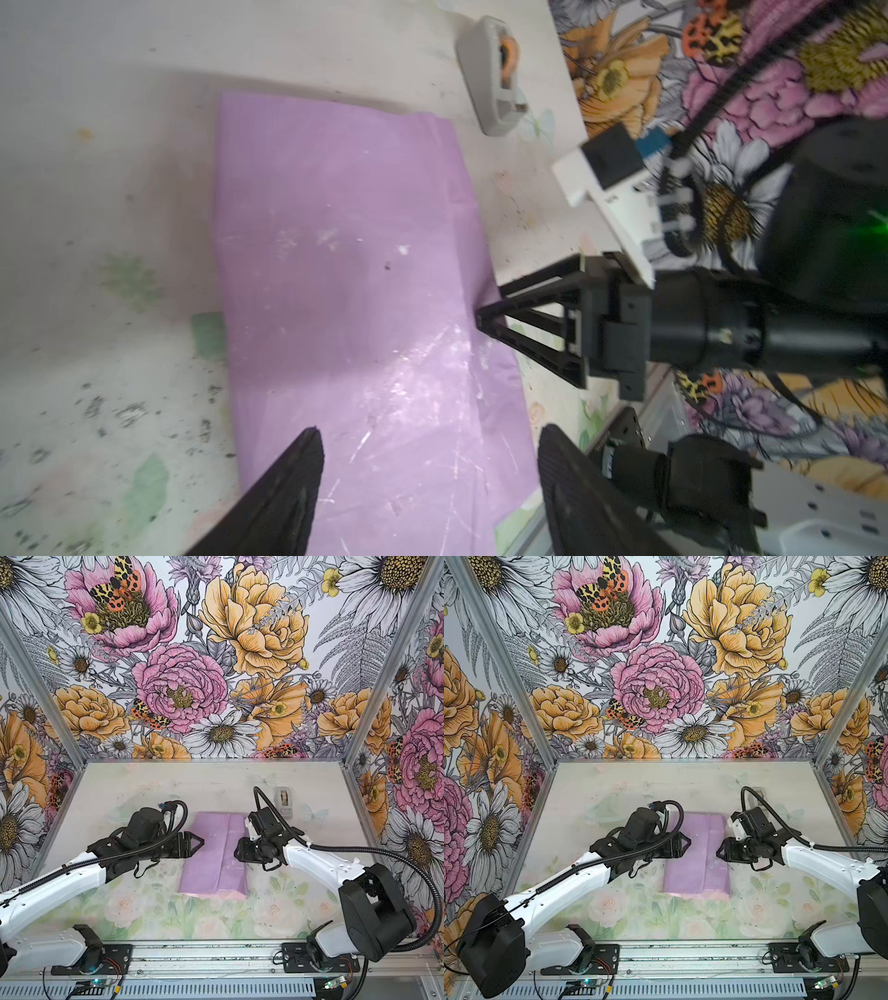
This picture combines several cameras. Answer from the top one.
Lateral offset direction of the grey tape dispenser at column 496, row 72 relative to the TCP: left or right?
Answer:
From what I can see, right.
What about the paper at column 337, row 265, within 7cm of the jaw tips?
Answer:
Nope.
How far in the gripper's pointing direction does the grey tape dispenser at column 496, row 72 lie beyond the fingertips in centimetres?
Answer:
The grey tape dispenser at column 496, row 72 is 36.6cm ahead.
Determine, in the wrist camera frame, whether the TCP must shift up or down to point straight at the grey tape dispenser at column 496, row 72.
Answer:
Up, toward the grey tape dispenser at column 496, row 72.
